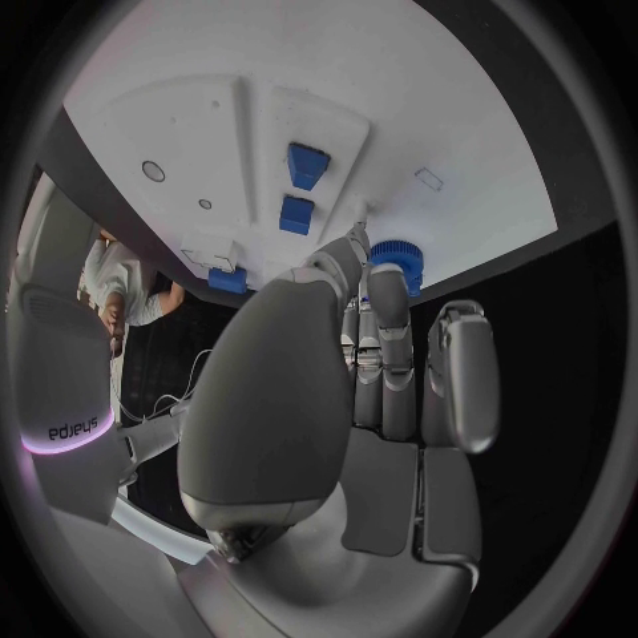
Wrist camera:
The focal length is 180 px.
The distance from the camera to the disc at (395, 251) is 14.7 cm.
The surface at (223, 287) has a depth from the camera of 26.6 cm.
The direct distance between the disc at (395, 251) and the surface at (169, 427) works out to 64.1 cm.
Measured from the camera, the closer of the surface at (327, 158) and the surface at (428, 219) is the surface at (327, 158).
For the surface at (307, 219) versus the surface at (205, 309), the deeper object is the surface at (205, 309).
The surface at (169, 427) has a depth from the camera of 38.4 cm.
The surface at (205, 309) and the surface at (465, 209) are 153.9 cm apart.
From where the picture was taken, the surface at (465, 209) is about 9.5 cm away.
